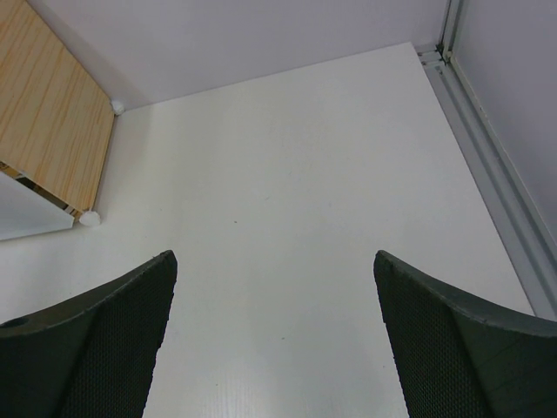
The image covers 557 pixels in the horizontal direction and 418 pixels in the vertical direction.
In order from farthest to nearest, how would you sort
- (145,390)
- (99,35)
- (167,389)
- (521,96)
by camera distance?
(99,35) > (521,96) > (167,389) > (145,390)

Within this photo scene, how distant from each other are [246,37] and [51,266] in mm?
575

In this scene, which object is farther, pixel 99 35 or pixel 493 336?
pixel 99 35

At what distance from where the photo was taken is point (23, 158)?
1.698 ft

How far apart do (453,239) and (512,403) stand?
472 mm

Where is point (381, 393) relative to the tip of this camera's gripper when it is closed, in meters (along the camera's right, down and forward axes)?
(0.131, 0.204, 0.266)

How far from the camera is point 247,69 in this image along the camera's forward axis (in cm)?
73.4

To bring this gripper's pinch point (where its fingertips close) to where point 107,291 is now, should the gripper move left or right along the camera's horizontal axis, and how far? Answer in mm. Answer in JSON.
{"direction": "left", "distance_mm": 48}

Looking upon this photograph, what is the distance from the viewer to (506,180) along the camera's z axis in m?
0.537

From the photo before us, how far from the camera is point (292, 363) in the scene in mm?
454

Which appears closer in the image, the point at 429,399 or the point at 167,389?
the point at 429,399

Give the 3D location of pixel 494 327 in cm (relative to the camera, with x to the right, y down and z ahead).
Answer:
(4.3, 2.3, 6.6)

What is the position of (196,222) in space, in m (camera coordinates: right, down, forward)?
(-0.142, 0.022, 0.600)

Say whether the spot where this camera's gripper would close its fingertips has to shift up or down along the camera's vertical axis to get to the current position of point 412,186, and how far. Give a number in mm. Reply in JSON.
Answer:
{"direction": "up", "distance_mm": 58}

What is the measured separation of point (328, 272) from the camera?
0.504 m

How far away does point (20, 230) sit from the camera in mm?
646

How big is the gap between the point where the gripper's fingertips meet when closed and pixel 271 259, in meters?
0.388

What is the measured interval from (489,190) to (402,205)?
135mm

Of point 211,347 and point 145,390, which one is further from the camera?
point 211,347

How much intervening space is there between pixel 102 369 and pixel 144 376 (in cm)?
3.1

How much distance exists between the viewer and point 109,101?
0.763 m

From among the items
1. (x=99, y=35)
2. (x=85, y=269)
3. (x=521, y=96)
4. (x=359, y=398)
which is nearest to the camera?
(x=359, y=398)

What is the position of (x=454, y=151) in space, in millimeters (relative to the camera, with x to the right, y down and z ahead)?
(292, -95, 554)

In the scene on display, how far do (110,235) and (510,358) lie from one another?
669 mm

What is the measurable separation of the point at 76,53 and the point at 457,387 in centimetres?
82.8

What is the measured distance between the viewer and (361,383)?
0.425 meters

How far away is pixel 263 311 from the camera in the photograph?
497 mm
